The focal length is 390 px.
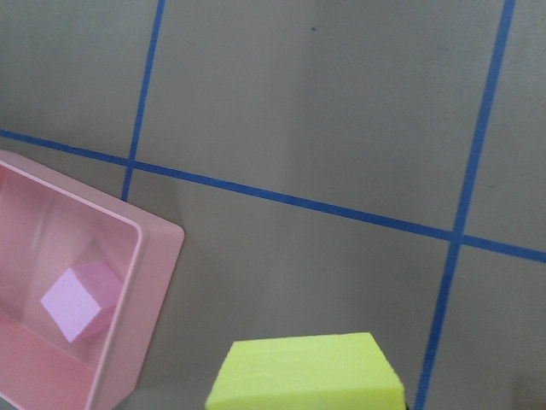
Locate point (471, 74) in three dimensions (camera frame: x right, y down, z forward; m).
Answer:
(0.199, -0.129, 0.395)

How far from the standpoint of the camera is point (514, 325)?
376mm

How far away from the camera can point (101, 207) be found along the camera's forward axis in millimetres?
406

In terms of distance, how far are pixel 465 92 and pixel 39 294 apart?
589mm

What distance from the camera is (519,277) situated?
1.233 ft

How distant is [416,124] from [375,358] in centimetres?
33.9

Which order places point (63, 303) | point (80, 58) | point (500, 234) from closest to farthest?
1. point (500, 234)
2. point (63, 303)
3. point (80, 58)

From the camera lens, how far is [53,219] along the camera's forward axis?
0.543 meters

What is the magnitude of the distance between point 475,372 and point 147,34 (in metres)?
0.544

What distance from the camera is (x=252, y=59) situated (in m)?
0.466

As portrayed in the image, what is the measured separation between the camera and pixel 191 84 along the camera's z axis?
490mm

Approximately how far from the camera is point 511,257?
1.242ft

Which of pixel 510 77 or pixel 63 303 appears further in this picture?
pixel 63 303

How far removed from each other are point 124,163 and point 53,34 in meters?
0.225

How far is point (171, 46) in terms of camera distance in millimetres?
501

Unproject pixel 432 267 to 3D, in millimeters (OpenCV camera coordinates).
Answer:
(162, 65, 399)

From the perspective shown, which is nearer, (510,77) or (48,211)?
(510,77)

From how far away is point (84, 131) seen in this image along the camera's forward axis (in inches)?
21.08

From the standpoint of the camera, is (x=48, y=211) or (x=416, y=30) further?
(x=48, y=211)

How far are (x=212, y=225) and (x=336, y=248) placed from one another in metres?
0.152

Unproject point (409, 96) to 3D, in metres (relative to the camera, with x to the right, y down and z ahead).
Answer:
(0.142, -0.112, 0.412)

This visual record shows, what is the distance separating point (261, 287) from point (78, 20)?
1.458ft

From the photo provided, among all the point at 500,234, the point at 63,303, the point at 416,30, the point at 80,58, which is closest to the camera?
the point at 500,234
